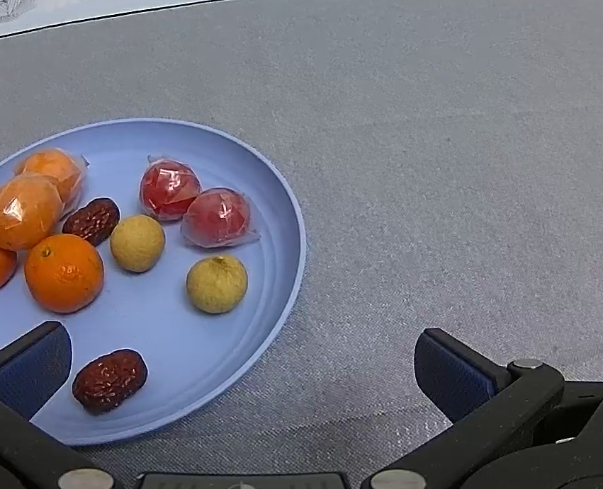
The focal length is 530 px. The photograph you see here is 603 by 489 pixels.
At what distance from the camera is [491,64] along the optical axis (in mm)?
387

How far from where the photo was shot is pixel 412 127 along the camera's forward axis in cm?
33.2

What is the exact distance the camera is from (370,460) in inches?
7.67

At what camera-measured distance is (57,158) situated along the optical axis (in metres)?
0.260

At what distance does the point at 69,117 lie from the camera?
343mm

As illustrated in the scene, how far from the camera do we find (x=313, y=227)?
0.902 ft

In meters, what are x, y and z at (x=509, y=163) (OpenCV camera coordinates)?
(0.130, -0.048, 0.311)

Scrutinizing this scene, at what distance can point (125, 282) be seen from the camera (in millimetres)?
247

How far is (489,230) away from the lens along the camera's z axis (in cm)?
27.4

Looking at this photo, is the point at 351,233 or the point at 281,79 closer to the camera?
the point at 351,233

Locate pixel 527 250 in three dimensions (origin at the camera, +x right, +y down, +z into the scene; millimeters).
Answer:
(120, 5, 265)

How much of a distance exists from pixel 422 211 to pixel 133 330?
0.528ft

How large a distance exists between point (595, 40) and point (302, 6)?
0.283m

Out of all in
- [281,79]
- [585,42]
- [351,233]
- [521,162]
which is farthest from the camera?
[585,42]

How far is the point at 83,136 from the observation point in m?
0.293

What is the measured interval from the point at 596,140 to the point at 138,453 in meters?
0.340

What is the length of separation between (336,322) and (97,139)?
177mm

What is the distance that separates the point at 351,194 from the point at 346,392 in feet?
0.387

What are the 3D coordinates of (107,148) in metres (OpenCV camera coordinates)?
(-0.114, -0.057, 0.296)

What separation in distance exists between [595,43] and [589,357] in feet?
1.120

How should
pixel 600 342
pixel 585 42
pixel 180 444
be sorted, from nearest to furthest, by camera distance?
pixel 180 444 → pixel 600 342 → pixel 585 42

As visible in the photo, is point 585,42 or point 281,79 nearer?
point 281,79

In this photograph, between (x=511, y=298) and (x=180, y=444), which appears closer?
(x=180, y=444)
